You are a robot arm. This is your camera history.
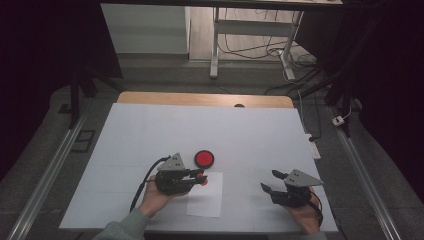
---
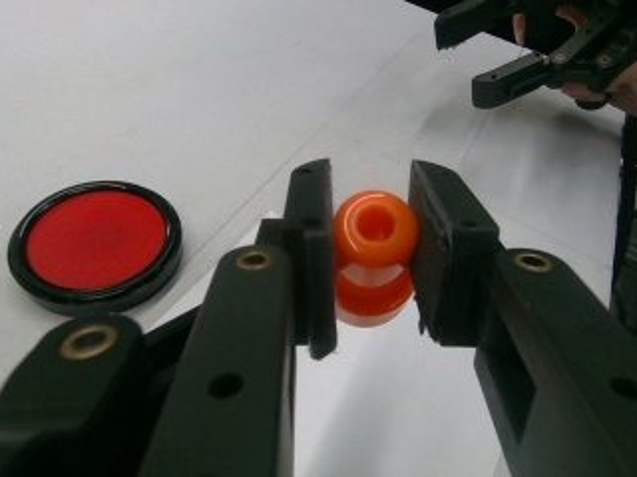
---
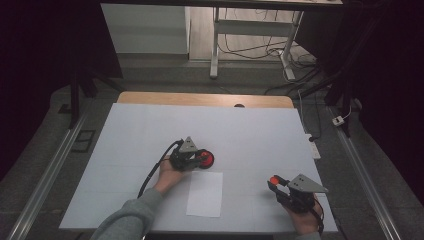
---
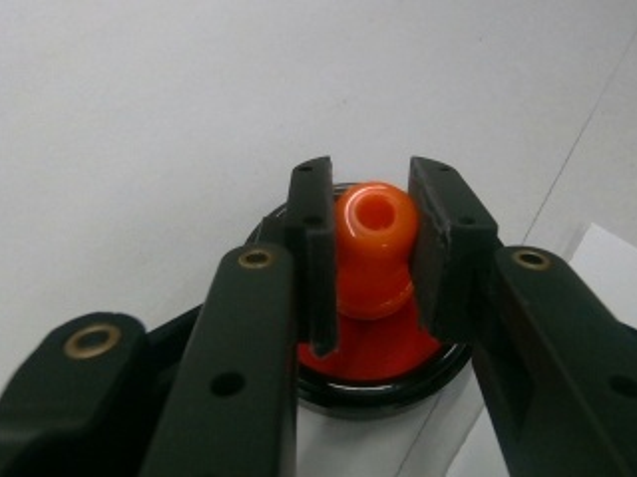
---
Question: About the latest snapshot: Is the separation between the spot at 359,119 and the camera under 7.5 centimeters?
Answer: No

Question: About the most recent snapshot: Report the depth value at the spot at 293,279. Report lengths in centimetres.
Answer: About 7.1 centimeters

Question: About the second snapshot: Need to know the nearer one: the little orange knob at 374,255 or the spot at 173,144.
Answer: The little orange knob at 374,255

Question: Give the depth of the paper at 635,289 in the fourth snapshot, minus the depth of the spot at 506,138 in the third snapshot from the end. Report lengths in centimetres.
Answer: -19.1 centimeters

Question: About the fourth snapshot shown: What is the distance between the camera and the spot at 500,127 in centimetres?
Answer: About 16.5 centimeters

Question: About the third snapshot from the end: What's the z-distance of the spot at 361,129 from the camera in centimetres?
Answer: About 29.3 centimeters

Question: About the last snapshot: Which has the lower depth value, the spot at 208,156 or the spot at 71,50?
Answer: The spot at 208,156

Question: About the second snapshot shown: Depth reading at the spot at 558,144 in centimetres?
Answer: About 32.3 centimeters

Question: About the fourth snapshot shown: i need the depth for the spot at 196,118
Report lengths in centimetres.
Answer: About 17.2 centimeters

